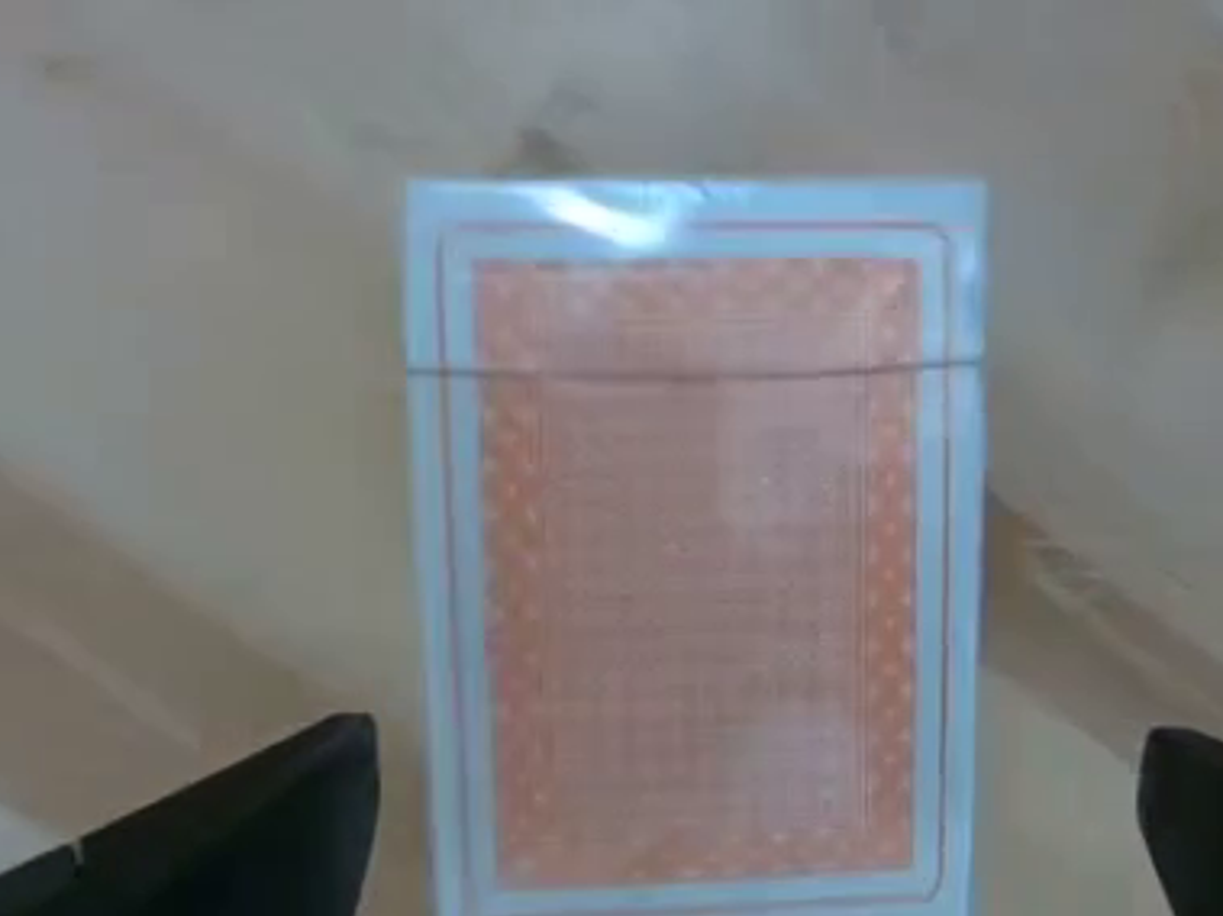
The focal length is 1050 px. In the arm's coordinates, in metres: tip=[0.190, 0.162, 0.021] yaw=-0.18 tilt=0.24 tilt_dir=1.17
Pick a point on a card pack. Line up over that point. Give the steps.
Card pack: at (698, 556)
Spot straight below the gripper: (749, 722)
Error right in the picture ≈ -0.006 m
Error up in the picture ≈ 0.019 m
Picture right, in the arm's axes = (cos(yaw), sin(yaw)) = (cos(-0.18), sin(-0.18)) = (0.984, -0.179)
Picture up, in the arm's axes = (-sin(yaw), cos(yaw)) = (0.179, 0.984)
Move = error right * picture right + error up * picture up = -0.006 * (0.984, -0.179) + 0.019 * (0.179, 0.984) = (-0.003, 0.020) m
Target = tip + move = (0.190, 0.162) + (-0.003, 0.020) = (0.187, 0.182) m
Length of the move = sqrt((-0.003)^2 + 0.020^2) = 0.02022 m
Lined up before the move (within 0.02 m)? 0.02022 >= 0.02, so no
